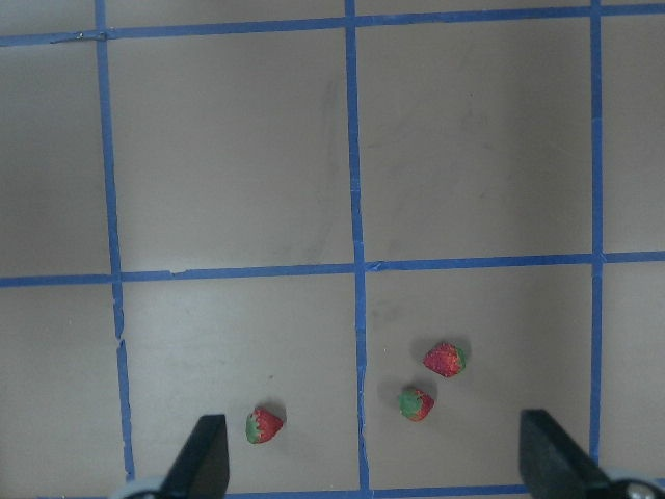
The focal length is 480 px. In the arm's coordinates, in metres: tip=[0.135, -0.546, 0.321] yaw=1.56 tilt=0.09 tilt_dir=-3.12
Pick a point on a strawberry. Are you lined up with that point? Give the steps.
Strawberry: pixel (262, 426)
Going straight down, the gripper lands at: (350, 303)
Gap right in the image ~ -0.089 m
Gap up in the image ~ -0.117 m
Image right, in the arm's axes = (cos(yaw), sin(yaw)) = (cos(1.56), sin(1.56)) = (0.011, 1.000)
Image up, in the arm's axes = (-sin(yaw), cos(yaw)) = (-1.000, 0.011)
Move = gap right * image right + gap up * image up = -0.089 * (0.011, 1.000) + (-0.117) * (-1.000, 0.011) = (0.116, -0.090) m
Target = tip + move = (0.135, -0.546) + (0.116, -0.090) = (0.251, -0.636) m
Distance to move = sqrt(0.116**2 + (-0.090)**2) = 0.147 m
Lined up (within 0.02 m)? 0.147 >= 0.02, so no
